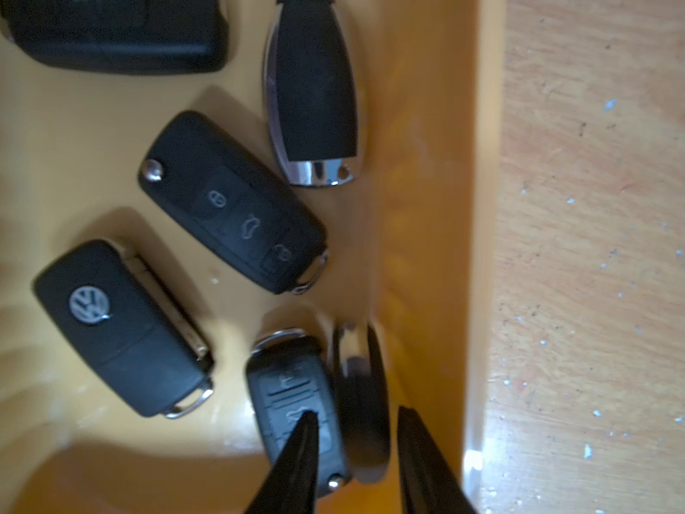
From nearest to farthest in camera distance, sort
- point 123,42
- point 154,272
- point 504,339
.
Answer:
1. point 123,42
2. point 154,272
3. point 504,339

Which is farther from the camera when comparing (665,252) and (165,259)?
(665,252)

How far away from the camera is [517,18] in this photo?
119mm

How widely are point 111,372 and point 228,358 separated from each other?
39 mm

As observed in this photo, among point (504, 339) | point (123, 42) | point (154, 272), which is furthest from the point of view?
point (504, 339)

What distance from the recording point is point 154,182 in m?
0.101

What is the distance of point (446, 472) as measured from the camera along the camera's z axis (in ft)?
0.205

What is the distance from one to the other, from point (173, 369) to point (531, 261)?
158 millimetres

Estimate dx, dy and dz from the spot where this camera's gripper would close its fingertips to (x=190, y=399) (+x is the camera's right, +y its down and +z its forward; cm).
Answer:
(-6.6, 0.3, 2.5)

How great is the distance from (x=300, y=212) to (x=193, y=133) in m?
0.044

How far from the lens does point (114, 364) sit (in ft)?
0.345

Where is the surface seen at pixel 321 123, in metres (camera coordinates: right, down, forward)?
(-0.007, -0.044, 0.103)

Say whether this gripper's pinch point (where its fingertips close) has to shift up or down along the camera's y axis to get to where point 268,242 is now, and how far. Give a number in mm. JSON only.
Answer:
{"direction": "up", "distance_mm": 56}

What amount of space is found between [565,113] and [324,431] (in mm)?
161

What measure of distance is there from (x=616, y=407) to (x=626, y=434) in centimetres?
1.9

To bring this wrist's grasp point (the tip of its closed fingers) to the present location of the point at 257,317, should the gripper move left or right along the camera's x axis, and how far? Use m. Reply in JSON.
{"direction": "left", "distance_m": 0.040}

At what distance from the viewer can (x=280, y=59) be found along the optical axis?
100 mm

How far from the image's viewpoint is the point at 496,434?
0.476ft

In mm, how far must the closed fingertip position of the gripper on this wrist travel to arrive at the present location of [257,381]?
38

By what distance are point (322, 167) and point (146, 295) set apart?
0.250 feet

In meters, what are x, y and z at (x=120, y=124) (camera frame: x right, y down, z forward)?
(-0.081, -0.046, 0.110)

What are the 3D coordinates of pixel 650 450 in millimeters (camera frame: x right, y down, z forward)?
(175, 103, 154)

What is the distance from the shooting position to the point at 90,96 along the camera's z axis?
10.8 cm

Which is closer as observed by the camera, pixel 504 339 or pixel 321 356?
pixel 321 356

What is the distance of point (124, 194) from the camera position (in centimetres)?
11.3

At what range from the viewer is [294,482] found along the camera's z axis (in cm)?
6.6

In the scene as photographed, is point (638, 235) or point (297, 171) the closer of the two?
point (297, 171)
